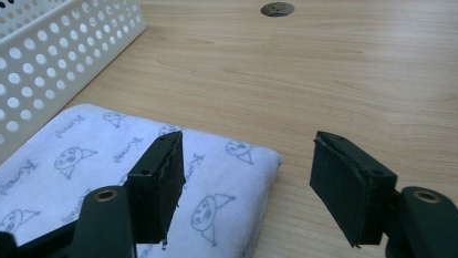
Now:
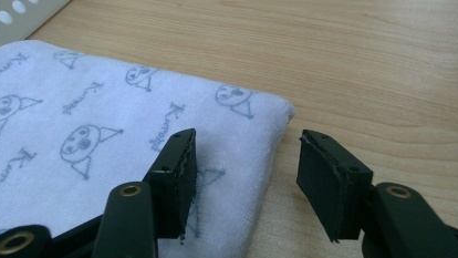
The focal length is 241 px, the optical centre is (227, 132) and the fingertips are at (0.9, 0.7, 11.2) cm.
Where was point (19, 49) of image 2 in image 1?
[78, 111]
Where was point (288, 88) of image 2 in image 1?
[278, 139]
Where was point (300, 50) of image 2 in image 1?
[287, 109]
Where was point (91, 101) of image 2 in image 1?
[134, 152]
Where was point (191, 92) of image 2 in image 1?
[208, 146]
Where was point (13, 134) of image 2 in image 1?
[80, 177]
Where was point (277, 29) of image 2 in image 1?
[269, 92]
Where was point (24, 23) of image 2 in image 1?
[73, 87]
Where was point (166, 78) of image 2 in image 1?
[189, 135]
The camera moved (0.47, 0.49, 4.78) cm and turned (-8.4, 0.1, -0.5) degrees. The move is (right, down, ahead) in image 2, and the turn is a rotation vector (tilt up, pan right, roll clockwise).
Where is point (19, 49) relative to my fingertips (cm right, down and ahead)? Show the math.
Match in image 1: (78, 111)
Lens distortion: small
Corrected for the turn = (78, 111) rotated by (8.4, -0.1, 0.5) degrees = (74, 73)
Shift in x = 74 - 19 = 55 px
Pixels from centre = 74 - 227 = -153 px
Depth = (focal length * move right - pixels from centre * move ahead) / shift = (241 * 0.47 - (-153) * 4.78) / 55 = (113.27 - (-731.34)) / 55 = 844.61 / 55 = 15.4 cm
Right of the camera = (x - centre x) * depth / focal length = (19 - 227) * 15.4 / 241 = -13.3 cm
Down from the camera = (y - centre y) * depth / focal length = (49 - 132) * 15.4 / 241 = -5.3 cm
From the fingertips = (right, down, depth) - fingertips = (-13.3, -5.3, 15.4) - (0.9, 0.7, 11.2) = (-14.2, -6.0, 4.2) cm
Is that point where the fingertips would close? no
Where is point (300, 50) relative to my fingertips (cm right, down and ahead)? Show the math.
Match in image 1: (287, 109)
Lens distortion: small
Corrected for the turn = (287, 109) rotated by (8.4, -0.1, 0.5) degrees = (288, 73)
Shift in y = 73 - 50 = 23 px
Pixels from centre = 73 - 132 = -59 px
Depth = (focal length * move down - pixels from centre * move ahead) / shift = (241 * 0.49 - (-59) * 4.78) / 23 = (118.09 - (-282.02)) / 23 = 400.11 / 23 = 17.4 cm
Right of the camera = (x - centre x) * depth / focal length = (300 - 227) * 17.4 / 241 = 5.3 cm
Down from the camera = (y - centre y) * depth / focal length = (50 - 132) * 17.4 / 241 = -5.9 cm
From the fingertips = (right, down, depth) - fingertips = (5.3, -5.9, 17.4) - (0.9, 0.7, 11.2) = (4.4, -6.6, 6.2) cm
Is that point where the fingertips would close? no
